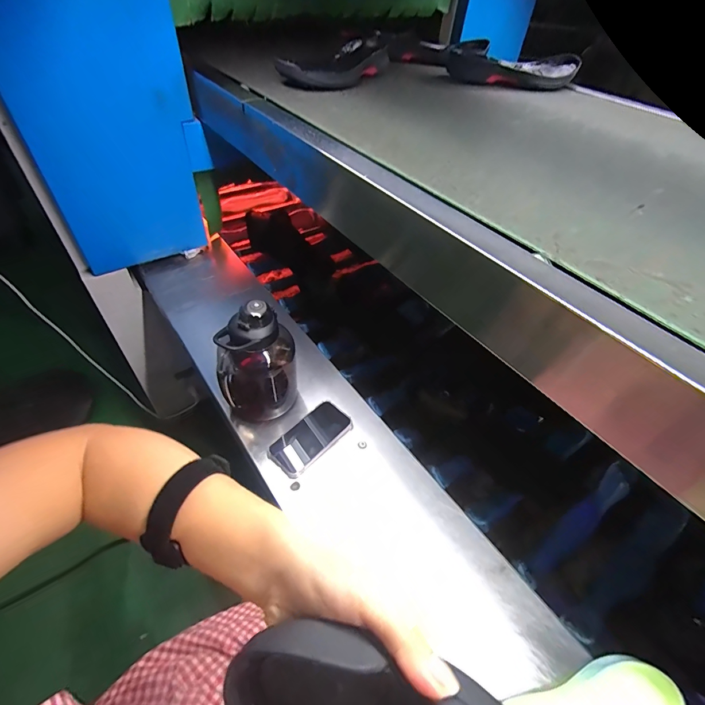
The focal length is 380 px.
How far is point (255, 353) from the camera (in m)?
0.608
